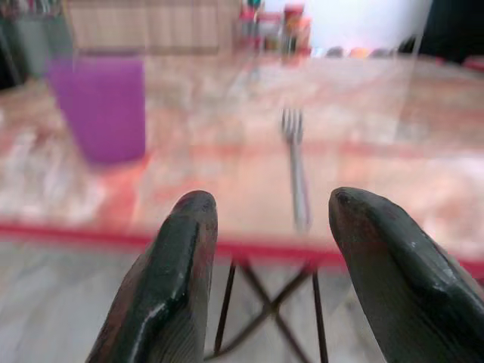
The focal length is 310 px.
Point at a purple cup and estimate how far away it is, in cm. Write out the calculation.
Location: (99, 105)
Edges: (62, 112), (144, 110)
Apparent size = √((144 - 62)² + (112 - 110)²) = 82 px
Actual size ≈ 6.2 cm
Distance = focal length × actual size / apparent size = 310 × 6.2 / 82 = 23.4 cm
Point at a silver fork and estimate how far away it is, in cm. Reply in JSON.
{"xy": [296, 169], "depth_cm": 24.7}
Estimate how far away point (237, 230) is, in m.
0.184
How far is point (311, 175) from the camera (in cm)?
23.8
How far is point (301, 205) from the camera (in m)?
0.205
